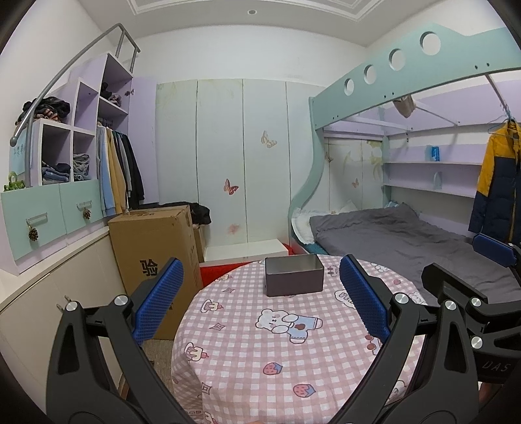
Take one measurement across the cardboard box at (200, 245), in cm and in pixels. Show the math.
Real size ≈ 27.0 cm
Edge pixels: (197, 224), (203, 262)
Size in pixels = √((203 - 197)² + (262 - 224)²) = 38 px
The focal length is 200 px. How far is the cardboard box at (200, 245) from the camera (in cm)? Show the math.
Distance from the camera = focal length · real size / size in pixels = 200 · 27.0 / 38 = 142.1 cm
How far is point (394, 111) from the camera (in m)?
1.642
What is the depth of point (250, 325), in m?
0.348
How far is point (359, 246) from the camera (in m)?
1.133
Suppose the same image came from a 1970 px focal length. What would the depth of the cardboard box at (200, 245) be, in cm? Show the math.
Distance from the camera = focal length · real size / size in pixels = 1970 · 27.0 / 38 = 1399.7 cm
